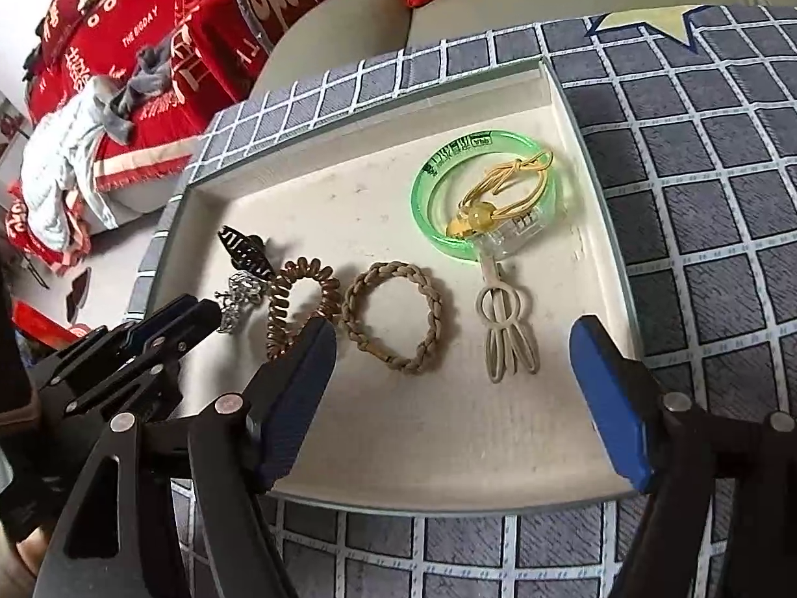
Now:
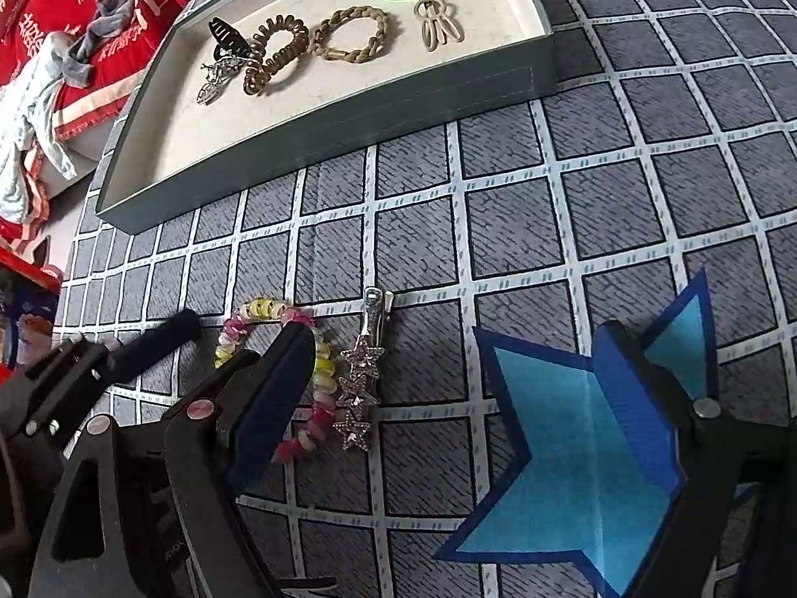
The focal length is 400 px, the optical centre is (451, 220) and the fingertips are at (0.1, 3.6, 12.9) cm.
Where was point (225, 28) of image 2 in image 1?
[240, 241]
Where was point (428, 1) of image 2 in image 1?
[496, 288]
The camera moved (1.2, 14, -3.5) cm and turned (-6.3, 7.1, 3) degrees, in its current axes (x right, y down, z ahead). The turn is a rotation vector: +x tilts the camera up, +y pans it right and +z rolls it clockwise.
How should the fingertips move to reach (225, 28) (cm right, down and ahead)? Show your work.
Same point in image 1: (240, 241)
Lens distortion: too large to triangulate
Estimated depth ≈ 23.8 cm
Right of the camera ≈ -16.8 cm
Down from the camera ≈ -14.3 cm
Offset = (right, down, depth) − fingertips = (-16.8, -14.3, 23.8) − (0.1, 3.6, 12.9) = (-16.9, -17.9, 10.9) cm
Between the fingers? no
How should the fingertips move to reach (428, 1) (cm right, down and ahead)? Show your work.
Same point in image 1: (496, 288)
Lens distortion: too large to triangulate
Estimated depth ≈ 21.4 cm
Right of the camera ≈ -1.4 cm
Down from the camera ≈ -13.1 cm
Offset = (right, down, depth) − fingertips = (-1.4, -13.1, 21.4) − (0.1, 3.6, 12.9) = (-1.5, -16.7, 8.5) cm
Between the fingers? no
